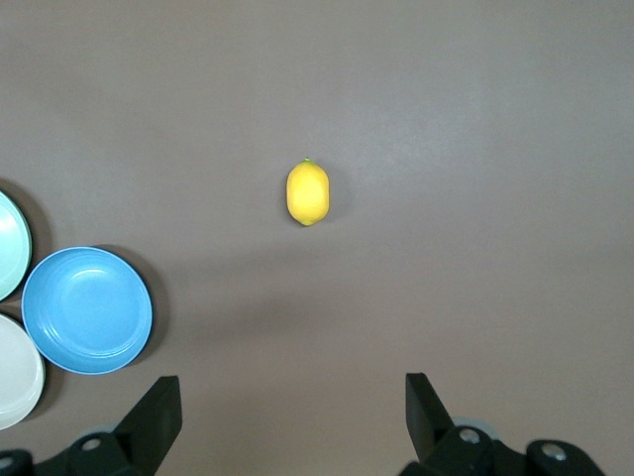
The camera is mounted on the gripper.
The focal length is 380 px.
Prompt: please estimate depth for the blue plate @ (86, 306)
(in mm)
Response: about 581 mm

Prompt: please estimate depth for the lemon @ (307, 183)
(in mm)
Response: about 514 mm

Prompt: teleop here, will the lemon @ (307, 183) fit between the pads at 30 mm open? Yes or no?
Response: no

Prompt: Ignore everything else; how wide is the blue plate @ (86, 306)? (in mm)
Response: about 193 mm

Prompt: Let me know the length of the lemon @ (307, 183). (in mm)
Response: about 94 mm

